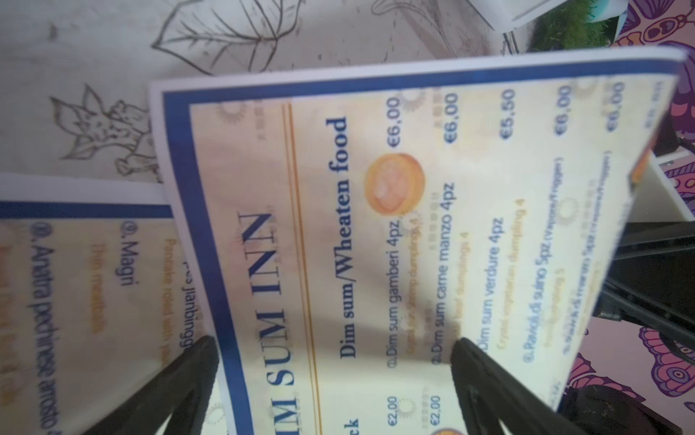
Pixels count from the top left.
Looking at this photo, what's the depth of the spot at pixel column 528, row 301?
9.6 cm
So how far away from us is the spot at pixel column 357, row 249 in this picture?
8.8 cm
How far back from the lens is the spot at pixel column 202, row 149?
7.8 cm
